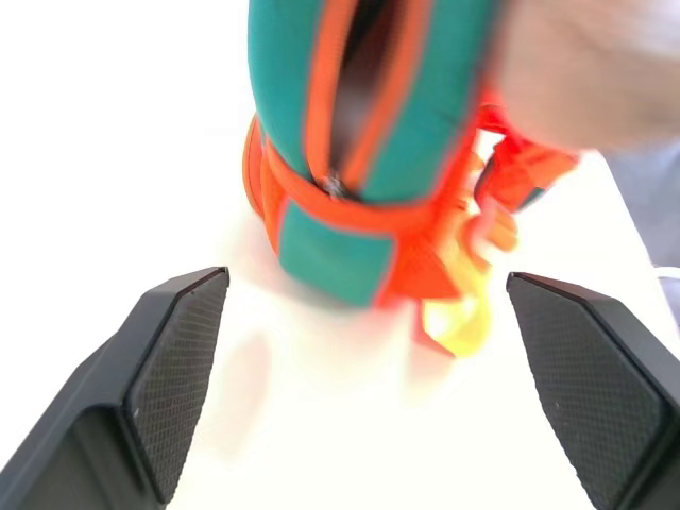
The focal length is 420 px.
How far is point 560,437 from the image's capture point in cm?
8.1

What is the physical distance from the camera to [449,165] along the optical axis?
0.361ft

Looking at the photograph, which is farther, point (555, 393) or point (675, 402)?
point (555, 393)

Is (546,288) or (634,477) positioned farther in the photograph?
(546,288)

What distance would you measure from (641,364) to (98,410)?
0.257ft

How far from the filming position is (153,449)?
6.4 cm

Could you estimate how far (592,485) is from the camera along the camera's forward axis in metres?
0.070

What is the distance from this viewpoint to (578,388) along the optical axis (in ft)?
0.244

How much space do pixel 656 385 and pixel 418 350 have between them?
11.9cm

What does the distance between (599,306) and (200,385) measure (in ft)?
0.256

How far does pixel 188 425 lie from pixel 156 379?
0.70 inches

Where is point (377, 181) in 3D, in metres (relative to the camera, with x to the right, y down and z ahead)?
(0.010, -0.020, 0.111)

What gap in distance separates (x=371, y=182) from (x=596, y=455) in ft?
0.250

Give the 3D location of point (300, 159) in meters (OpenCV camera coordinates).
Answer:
(-0.011, -0.026, 0.113)

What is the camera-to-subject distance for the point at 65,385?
6.0 centimetres

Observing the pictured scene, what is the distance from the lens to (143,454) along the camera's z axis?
61 millimetres

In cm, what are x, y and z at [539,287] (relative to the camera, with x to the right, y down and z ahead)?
(4.4, 0.7, 9.3)

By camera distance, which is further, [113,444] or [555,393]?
[555,393]

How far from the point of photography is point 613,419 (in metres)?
0.065

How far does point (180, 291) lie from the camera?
0.078 m
